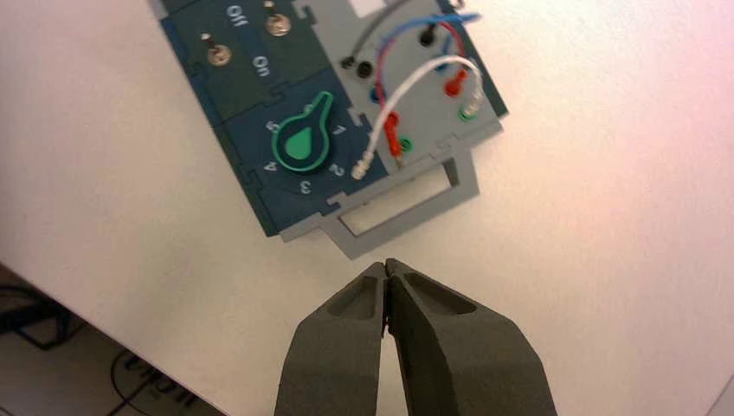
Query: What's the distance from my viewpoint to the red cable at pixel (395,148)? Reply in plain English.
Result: Around 27.6 cm.
